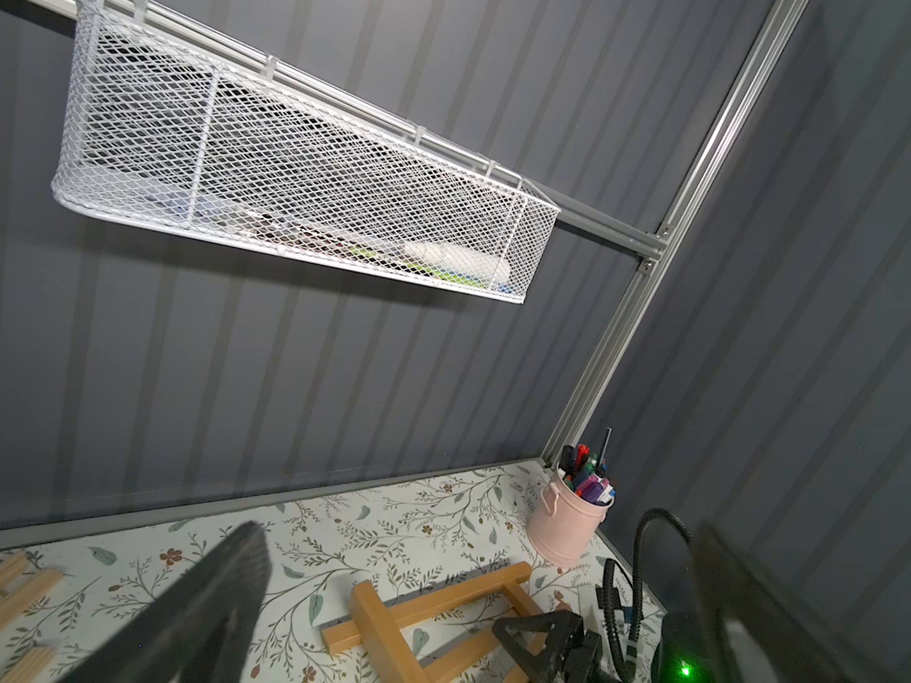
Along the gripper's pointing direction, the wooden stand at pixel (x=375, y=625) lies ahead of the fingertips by 6.8 inches.
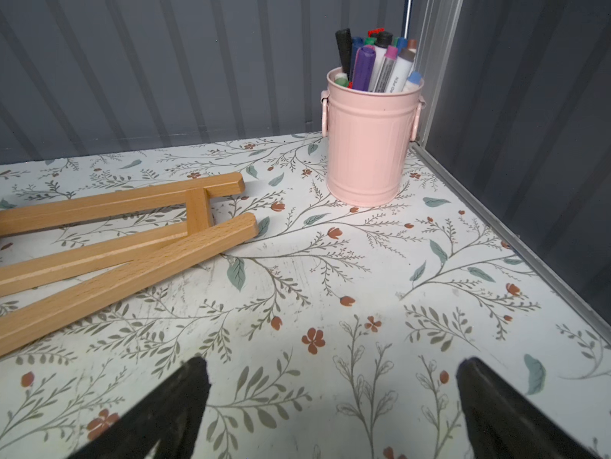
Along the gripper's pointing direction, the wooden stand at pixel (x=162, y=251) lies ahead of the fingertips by 4.3 inches.
